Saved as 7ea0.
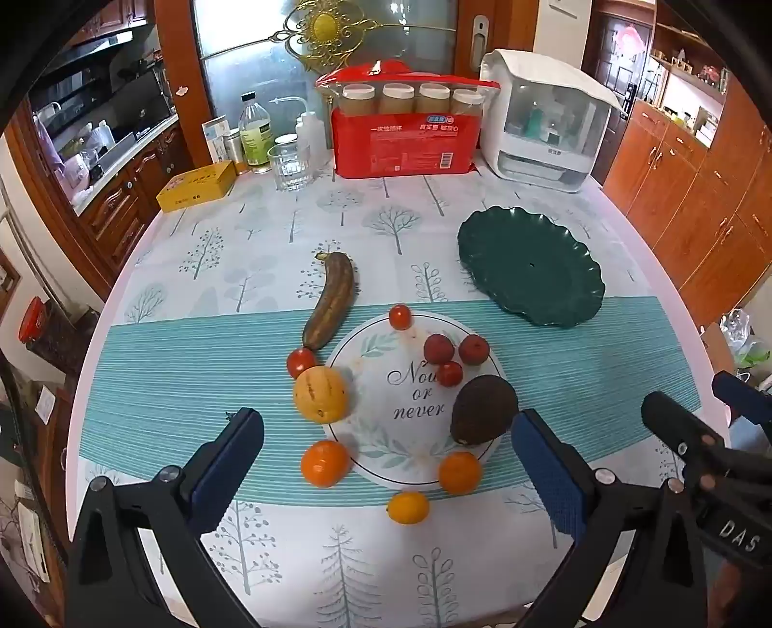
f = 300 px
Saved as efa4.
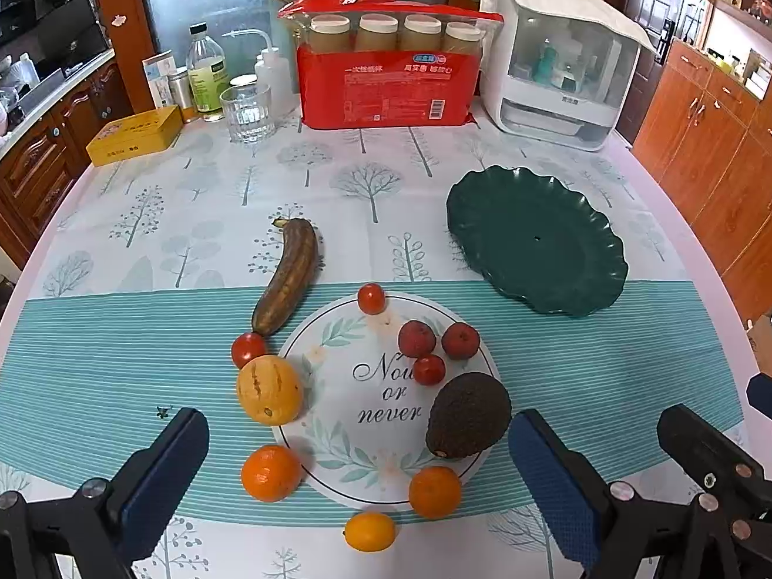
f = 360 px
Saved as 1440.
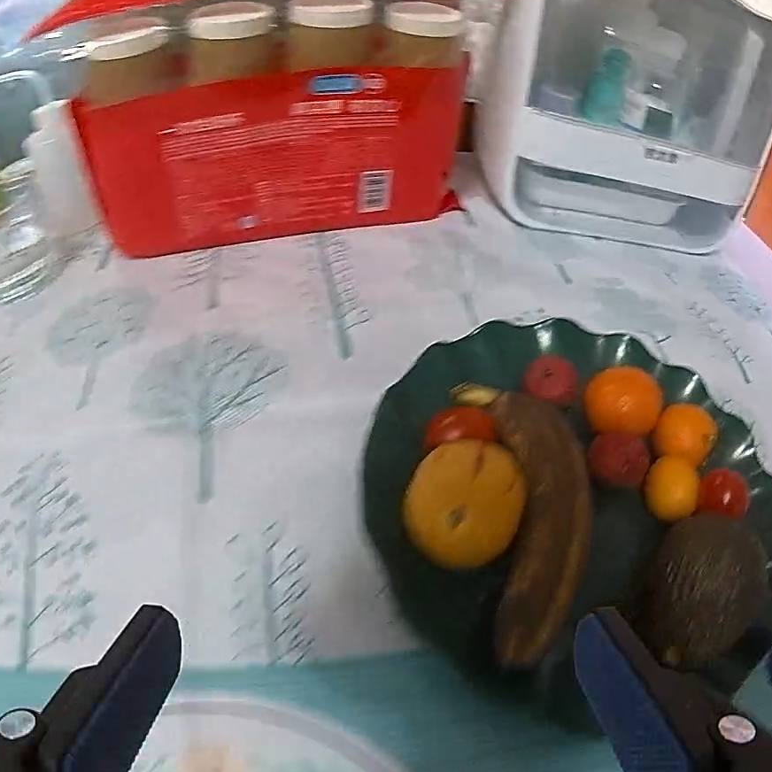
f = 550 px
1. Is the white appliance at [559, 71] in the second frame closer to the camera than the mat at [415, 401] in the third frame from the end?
no
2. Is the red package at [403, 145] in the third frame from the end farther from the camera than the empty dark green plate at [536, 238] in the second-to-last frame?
yes
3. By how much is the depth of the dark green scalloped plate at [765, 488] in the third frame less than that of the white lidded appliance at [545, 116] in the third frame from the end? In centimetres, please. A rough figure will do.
17cm
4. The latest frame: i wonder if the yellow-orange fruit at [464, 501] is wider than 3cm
yes
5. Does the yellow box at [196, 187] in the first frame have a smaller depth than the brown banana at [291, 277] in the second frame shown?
no
